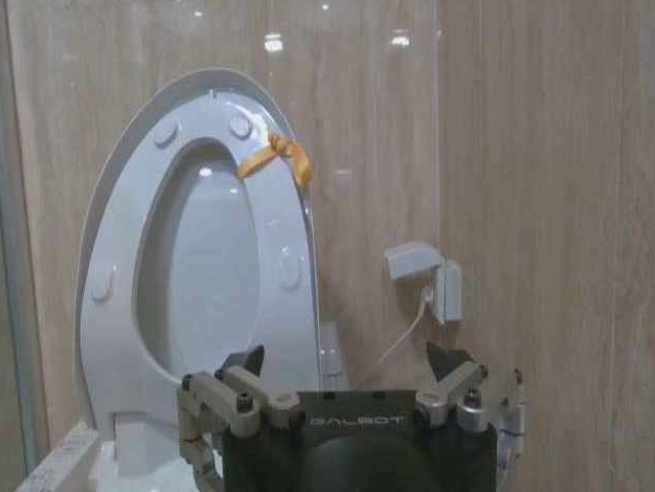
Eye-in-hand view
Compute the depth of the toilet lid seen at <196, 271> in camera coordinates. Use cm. 58.3
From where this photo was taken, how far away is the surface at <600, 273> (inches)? 12.3
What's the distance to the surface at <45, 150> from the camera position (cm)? 84.5
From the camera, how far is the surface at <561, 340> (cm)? 37.0
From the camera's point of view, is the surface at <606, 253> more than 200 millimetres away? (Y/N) Y
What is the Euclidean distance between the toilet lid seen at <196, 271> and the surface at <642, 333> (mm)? 576
